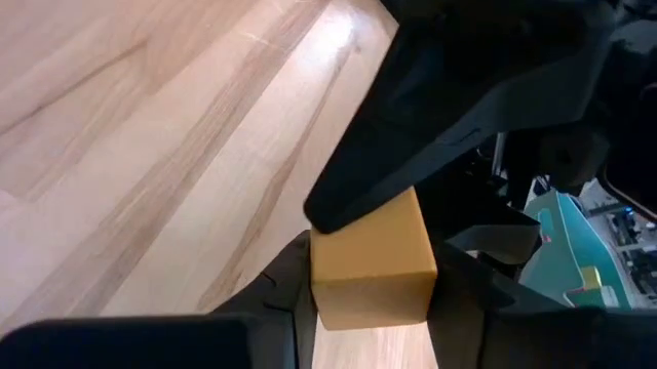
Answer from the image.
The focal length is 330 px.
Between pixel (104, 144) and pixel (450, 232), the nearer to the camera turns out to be pixel (450, 232).
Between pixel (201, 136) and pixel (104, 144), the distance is 5 centimetres.
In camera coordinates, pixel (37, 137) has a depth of 14 centimetres.
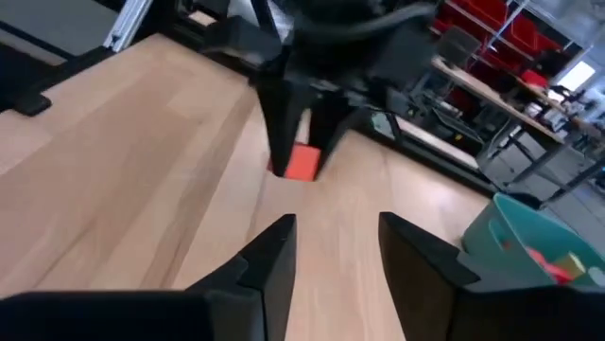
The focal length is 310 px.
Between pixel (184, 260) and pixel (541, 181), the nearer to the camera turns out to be pixel (184, 260).
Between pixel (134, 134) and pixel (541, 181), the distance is 455 centimetres.
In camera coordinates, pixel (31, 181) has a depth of 22 centimetres.
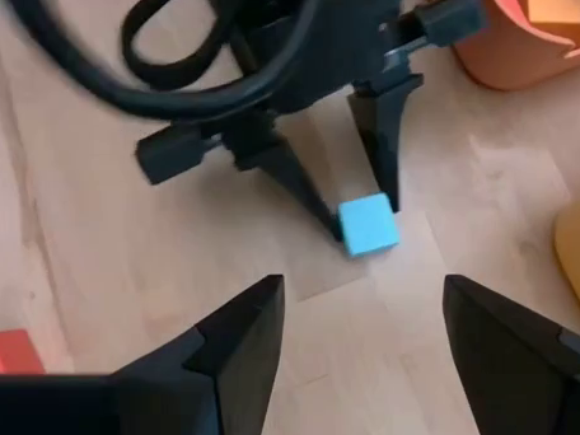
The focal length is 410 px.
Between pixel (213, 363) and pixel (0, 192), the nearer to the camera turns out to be pixel (213, 363).
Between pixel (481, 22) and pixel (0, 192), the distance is 31 centimetres.
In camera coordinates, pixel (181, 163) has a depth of 20 centimetres.
